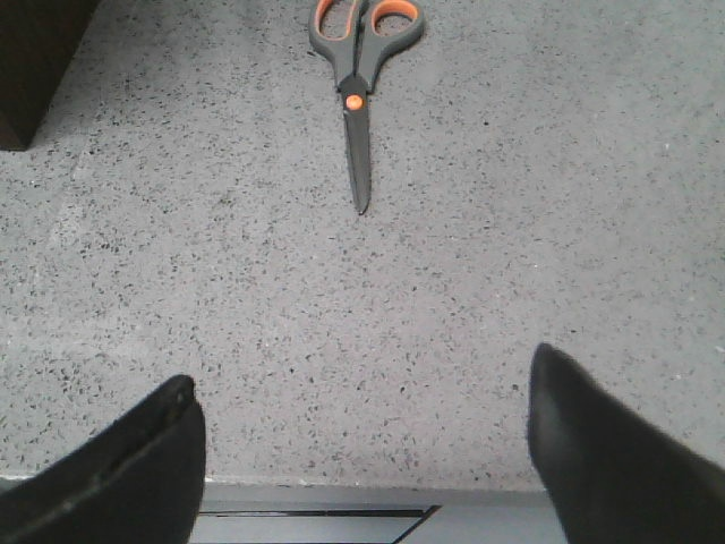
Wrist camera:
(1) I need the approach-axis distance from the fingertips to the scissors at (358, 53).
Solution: The forward offset of the scissors at (358, 53) from the gripper's fingertips along the approach axis is 29.5 cm.
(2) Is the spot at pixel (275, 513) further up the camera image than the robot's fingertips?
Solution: No.
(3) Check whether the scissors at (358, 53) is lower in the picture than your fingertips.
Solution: No.
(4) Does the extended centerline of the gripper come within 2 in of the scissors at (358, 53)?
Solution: no
